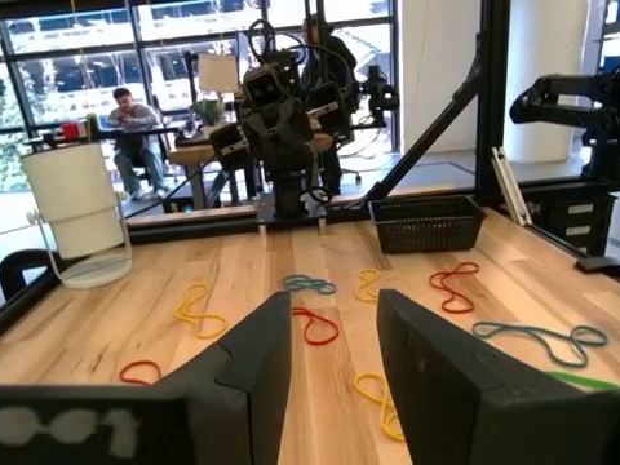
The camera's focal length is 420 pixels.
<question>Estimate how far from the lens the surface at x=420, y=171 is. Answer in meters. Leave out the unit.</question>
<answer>3.998</answer>
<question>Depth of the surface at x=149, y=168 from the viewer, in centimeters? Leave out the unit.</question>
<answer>359.7</answer>
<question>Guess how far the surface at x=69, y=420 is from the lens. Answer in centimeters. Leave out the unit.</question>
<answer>3.5</answer>
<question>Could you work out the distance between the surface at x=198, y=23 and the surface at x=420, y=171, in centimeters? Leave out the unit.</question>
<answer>247.2</answer>
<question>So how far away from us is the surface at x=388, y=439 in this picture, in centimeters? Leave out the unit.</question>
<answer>30.1</answer>
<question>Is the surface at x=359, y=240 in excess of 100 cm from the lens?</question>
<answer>no</answer>
